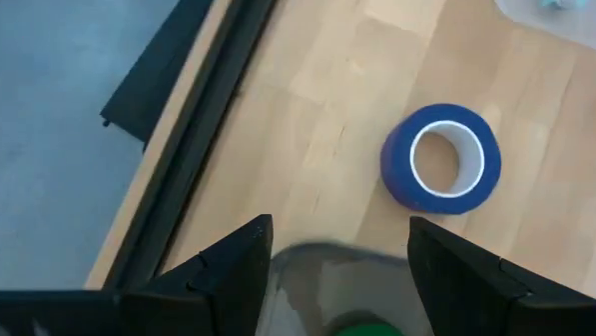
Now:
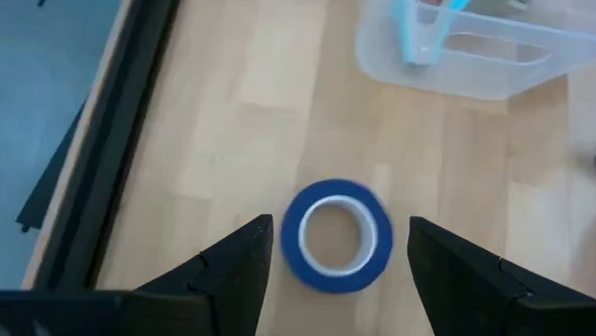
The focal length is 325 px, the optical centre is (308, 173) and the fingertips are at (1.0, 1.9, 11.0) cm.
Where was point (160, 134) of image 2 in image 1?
[284, 29]
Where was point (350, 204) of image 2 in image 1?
[462, 130]
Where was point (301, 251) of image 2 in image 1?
[412, 170]
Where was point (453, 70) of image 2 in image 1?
out of view
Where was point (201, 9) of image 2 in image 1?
out of view
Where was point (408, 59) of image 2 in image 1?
out of view
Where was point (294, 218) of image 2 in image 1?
[406, 136]
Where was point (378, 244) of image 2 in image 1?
[485, 172]
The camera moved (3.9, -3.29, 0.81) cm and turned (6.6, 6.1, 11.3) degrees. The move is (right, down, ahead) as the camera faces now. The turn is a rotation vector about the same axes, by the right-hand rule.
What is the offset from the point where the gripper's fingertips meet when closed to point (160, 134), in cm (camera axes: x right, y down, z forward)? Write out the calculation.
Match in image 1: (284, 29)
Lens distortion: small
Corrected for the turn = (284, 29) rotated by (-6.6, -6.1, -11.3) degrees = (227, 80)
Parallax in x = 227 - 160 = 67 px
Pixels from centre = 227 - 308 = -81 px
Depth = (focal length * move right - pixels from centre * move ahead) / parallax = (325 * 3.9 - (-81) * 0.81) / 67 = (1267.5 - (-65.61)) / 67 = 1333.11 / 67 = 19.9 cm
Right of the camera = (x - centre x) * depth / focal length = (160 - 308) * 19.9 / 325 = -9.1 cm
Down from the camera = (y - centre y) * depth / focal length = (134 - 173) * 19.9 / 325 = -2.4 cm
From the fingertips = (right, down, depth) - fingertips = (-9.1, -2.4, 19.9) - (1.0, 1.9, 11.0) = (-10.1, -4.3, 8.9) cm
Would closing now pinch that exact spot? no
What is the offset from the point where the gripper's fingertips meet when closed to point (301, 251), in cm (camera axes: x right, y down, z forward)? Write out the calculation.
Match in image 1: (412, 170)
Lens distortion: small
Corrected for the turn = (412, 170) rotated by (-6.6, -6.1, -11.3) degrees = (376, 190)
Parallax in x = 376 - 301 = 75 px
Pixels from centre = 376 - 308 = 68 px
Depth = (focal length * move right - pixels from centre * move ahead) / parallax = (325 * 3.9 - 68 * 0.81) / 75 = (1267.5 - 55.08) / 75 = 1212.42 / 75 = 16.2 cm
Right of the camera = (x - centre x) * depth / focal length = (301 - 308) * 16.2 / 325 = -0.3 cm
Down from the camera = (y - centre y) * depth / focal length = (251 - 173) * 16.2 / 325 = 3.9 cm
From the fingertips = (right, down, depth) - fingertips = (-0.3, 3.9, 16.2) - (1.0, 1.9, 11.0) = (-1.3, 2.0, 5.2) cm
Would closing now pinch that exact spot? no
